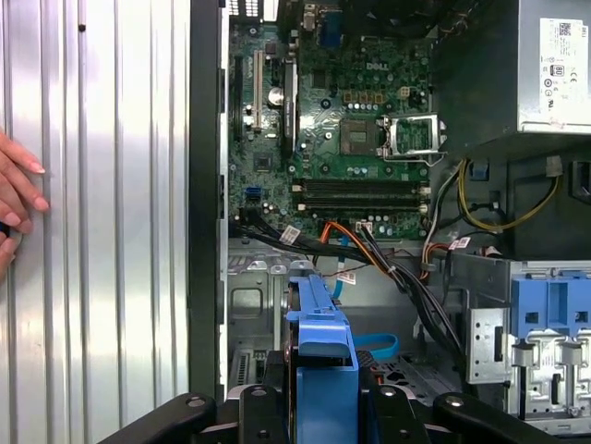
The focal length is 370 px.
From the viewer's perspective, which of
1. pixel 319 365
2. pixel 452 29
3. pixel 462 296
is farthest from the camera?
pixel 452 29

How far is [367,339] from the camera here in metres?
0.33

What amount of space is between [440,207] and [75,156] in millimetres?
432

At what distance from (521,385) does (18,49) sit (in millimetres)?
610

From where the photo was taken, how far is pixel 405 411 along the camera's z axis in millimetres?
102

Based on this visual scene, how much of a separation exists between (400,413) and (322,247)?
10.37 inches

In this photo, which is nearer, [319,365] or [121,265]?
[319,365]

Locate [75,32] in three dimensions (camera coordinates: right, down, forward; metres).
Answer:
(-0.252, -0.224, 0.416)

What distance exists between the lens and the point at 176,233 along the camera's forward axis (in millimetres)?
430

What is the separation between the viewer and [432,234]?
429mm

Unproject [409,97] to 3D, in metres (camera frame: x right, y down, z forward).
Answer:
(0.137, -0.154, 0.433)

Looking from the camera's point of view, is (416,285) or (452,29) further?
(452,29)

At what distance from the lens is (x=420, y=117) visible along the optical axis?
419mm

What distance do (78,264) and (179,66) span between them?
25.9 centimetres

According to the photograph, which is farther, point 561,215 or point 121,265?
point 121,265

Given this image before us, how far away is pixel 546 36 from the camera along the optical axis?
0.30m

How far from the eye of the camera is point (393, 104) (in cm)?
43.2

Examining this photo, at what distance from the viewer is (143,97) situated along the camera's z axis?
0.42m

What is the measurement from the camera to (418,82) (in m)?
0.43

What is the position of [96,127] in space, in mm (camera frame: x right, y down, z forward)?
(-229, -116, 420)

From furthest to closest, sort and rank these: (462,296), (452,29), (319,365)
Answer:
(452,29) → (462,296) → (319,365)

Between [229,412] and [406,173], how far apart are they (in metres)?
0.38

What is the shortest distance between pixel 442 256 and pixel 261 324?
8.67 inches
